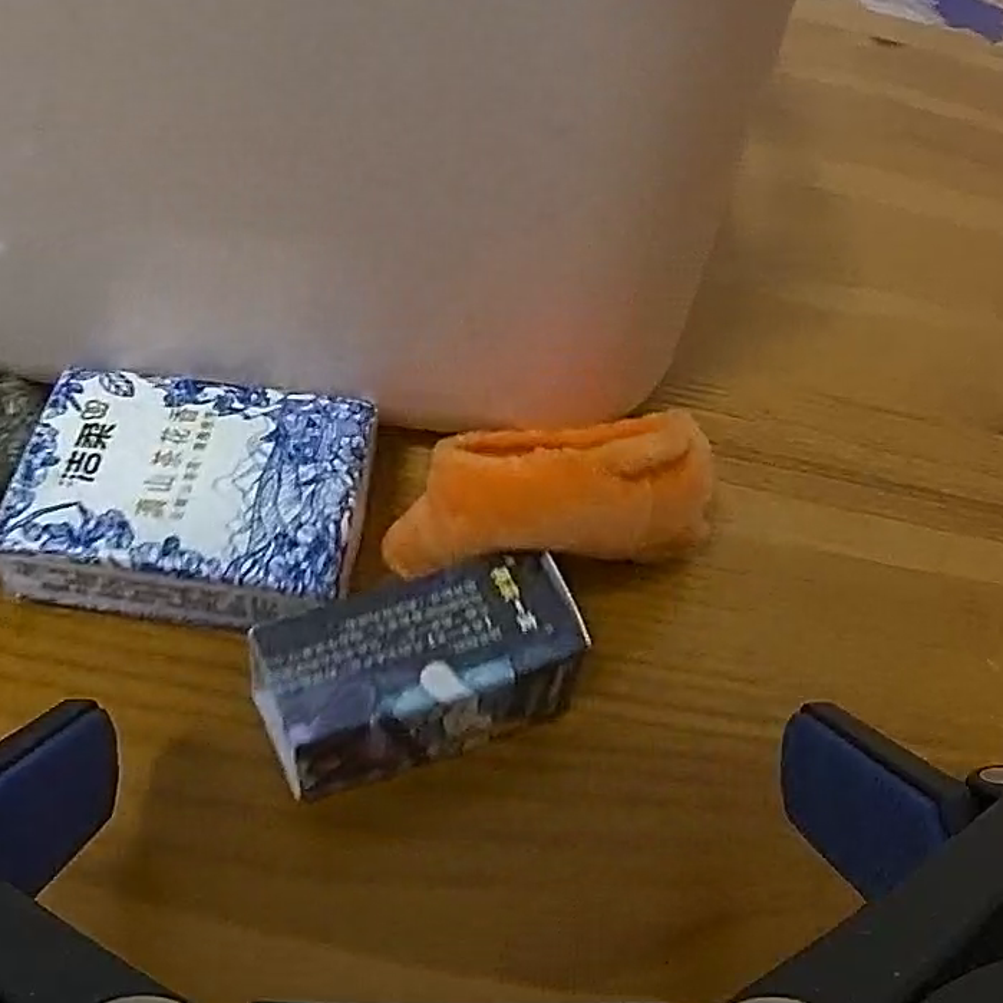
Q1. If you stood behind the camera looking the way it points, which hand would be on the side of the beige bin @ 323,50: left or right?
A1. Left.

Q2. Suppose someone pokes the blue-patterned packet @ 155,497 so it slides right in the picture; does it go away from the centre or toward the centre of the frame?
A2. Toward the centre.

